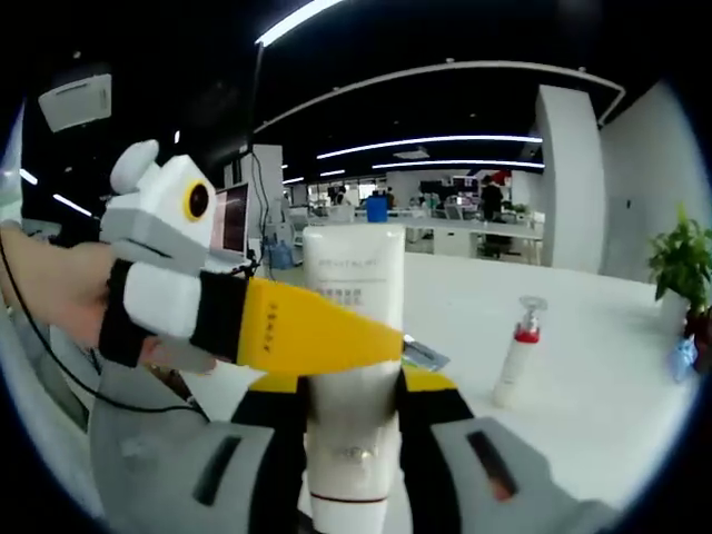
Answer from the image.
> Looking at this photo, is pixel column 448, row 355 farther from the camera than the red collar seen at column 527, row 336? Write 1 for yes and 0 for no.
1
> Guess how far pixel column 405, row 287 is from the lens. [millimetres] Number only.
759
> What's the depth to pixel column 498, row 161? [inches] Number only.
175.7
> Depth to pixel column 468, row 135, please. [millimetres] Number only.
3779
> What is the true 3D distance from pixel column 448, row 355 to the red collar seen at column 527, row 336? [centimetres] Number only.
19.8
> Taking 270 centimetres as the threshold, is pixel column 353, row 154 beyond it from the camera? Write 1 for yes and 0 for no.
1
